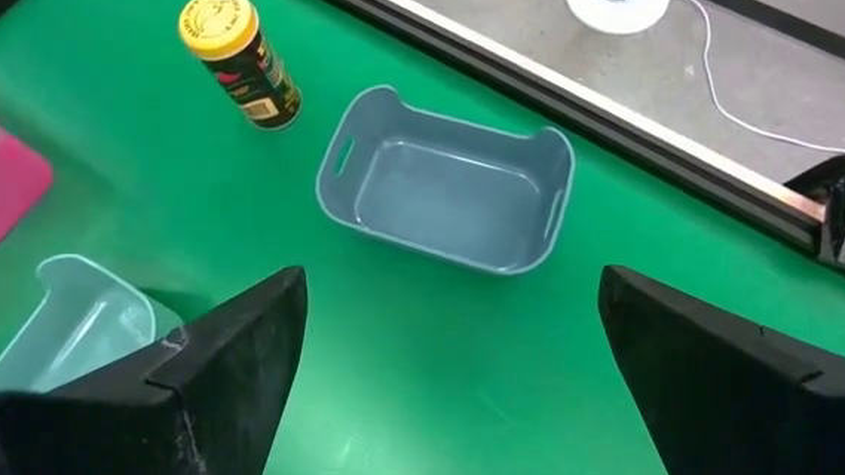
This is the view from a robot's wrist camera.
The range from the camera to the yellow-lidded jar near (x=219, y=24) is 30.5 centimetres.
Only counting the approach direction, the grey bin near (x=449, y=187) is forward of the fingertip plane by 25.4 centimetres.
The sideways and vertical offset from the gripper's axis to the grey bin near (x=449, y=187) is 1.1 centimetres to the right and 5.7 centimetres down.
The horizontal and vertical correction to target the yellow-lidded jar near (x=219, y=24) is 13.9 centimetres to the left and 5.9 centimetres up.
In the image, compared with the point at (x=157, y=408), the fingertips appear higher.
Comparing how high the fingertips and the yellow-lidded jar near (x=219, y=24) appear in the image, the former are lower.
